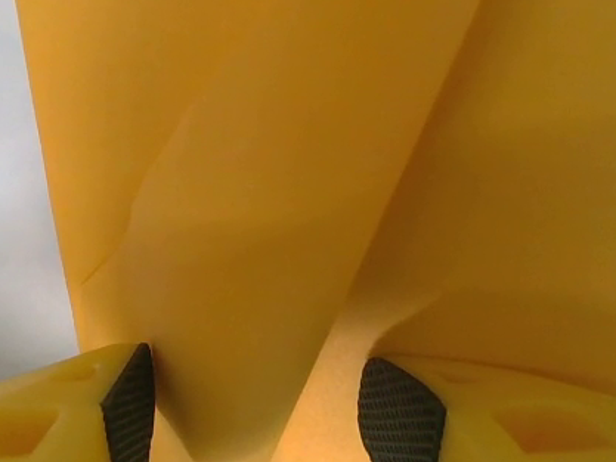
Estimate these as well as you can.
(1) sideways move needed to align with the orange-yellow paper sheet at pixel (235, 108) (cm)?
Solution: Left 0.5 cm.
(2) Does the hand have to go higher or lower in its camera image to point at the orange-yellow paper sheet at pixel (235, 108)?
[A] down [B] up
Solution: B
